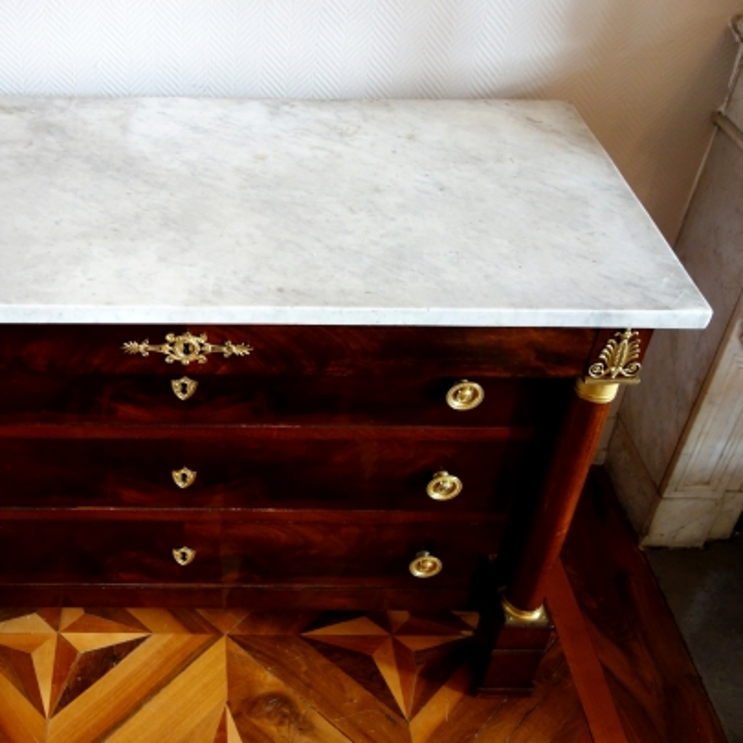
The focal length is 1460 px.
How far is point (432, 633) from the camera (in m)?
2.320
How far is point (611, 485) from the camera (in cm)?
261.7
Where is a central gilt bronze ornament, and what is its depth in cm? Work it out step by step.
Pixel: (186, 349)
Edges: (123, 347), (252, 349)
Span in pixels = √((252 − 123)² + (349 − 347)²) = 129 px
Physical span ≈ 16.0 cm
Depth = focal length × physical span ÷ span in pixels = 1460 × 16.0 ÷ 129 = 181.1 cm
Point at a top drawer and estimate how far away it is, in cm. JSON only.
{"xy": [200, 356], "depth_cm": 183.7}
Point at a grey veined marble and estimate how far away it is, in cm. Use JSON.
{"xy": [186, 215], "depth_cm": 189.5}
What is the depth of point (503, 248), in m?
1.853
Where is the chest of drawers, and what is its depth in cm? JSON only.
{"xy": [188, 349], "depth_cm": 182.9}
